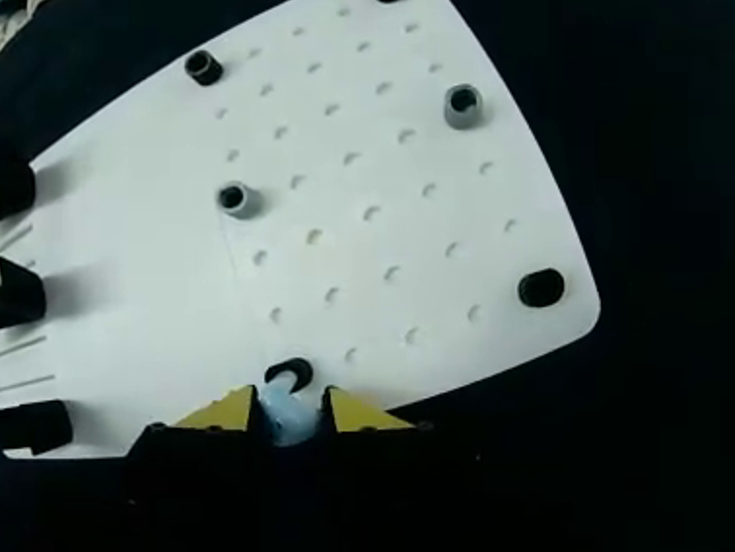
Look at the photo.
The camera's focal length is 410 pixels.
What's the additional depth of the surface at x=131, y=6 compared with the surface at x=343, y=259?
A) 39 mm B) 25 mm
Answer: A)
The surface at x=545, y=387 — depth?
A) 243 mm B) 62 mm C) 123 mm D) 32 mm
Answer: C)
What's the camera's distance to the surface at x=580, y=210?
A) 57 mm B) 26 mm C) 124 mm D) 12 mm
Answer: C)
